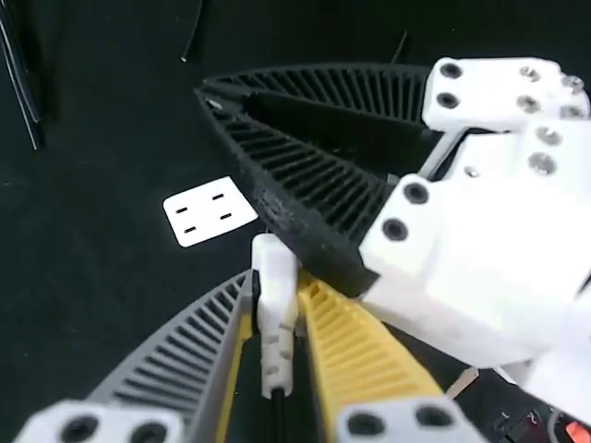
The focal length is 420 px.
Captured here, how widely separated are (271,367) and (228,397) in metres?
0.022

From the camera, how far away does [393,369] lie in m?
0.088

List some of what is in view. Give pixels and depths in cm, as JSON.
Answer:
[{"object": "small white two-prong plug", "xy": [275, 324], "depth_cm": 12.0}]

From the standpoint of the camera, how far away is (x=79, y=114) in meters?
0.276

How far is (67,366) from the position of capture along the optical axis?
27.1cm

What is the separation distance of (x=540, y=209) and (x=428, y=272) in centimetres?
2.7

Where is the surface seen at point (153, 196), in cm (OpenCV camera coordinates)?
(-8.6, -1.4, 27.4)

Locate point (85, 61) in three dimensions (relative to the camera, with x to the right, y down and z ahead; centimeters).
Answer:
(-13.1, -10.2, 27.7)

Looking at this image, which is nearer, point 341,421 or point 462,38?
point 341,421

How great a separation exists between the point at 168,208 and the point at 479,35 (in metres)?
0.233

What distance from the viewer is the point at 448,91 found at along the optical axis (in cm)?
11.9

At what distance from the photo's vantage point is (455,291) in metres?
0.095

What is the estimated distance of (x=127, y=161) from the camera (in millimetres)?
275

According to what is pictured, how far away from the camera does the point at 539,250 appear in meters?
0.089

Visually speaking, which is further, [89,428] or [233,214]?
[233,214]

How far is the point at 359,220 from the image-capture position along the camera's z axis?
10.3cm

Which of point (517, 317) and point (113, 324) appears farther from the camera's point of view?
point (113, 324)

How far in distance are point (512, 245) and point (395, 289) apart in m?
0.027
